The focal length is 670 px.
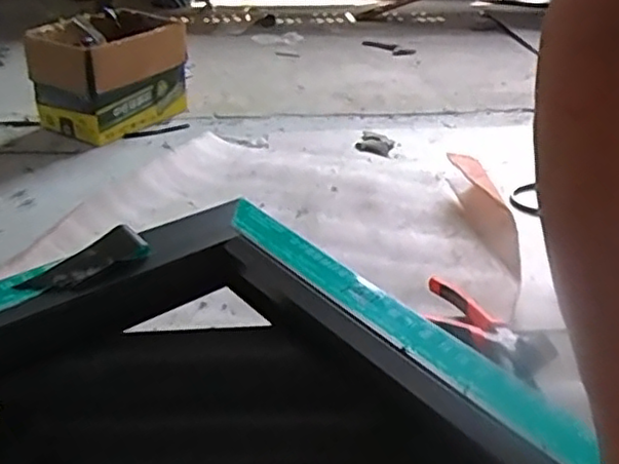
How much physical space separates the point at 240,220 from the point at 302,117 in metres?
1.192

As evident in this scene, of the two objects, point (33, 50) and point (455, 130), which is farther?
point (455, 130)

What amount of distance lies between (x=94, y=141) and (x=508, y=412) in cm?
140.1

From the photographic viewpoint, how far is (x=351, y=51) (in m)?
2.540

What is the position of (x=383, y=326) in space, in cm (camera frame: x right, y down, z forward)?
(6.2, 7.9, 56.6)

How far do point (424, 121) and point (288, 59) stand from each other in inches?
29.76

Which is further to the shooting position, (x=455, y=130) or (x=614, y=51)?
(x=455, y=130)

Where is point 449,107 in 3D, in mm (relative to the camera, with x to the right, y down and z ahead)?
(423, -378, 2015)

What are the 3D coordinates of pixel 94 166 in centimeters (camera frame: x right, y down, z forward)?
(-48.9, -15.0, 154.3)

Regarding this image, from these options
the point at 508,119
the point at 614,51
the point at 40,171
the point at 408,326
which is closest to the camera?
the point at 614,51

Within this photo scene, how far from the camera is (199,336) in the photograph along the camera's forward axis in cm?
65.6

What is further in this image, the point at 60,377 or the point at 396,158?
the point at 396,158

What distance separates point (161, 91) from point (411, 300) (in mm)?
1007

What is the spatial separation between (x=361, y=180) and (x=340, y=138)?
0.290 m

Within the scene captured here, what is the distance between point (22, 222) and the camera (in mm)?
1324

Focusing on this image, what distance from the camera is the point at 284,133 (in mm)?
1731

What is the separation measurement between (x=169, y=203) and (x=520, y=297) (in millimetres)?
676

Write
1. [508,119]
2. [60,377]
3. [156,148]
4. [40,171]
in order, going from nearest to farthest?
[60,377] < [40,171] < [156,148] < [508,119]

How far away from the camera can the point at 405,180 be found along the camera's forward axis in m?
1.469

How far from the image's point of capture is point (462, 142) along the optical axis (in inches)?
66.99

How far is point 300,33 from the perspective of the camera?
2718mm

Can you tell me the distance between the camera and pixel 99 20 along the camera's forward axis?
5.808ft

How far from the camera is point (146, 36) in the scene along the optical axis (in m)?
1.641
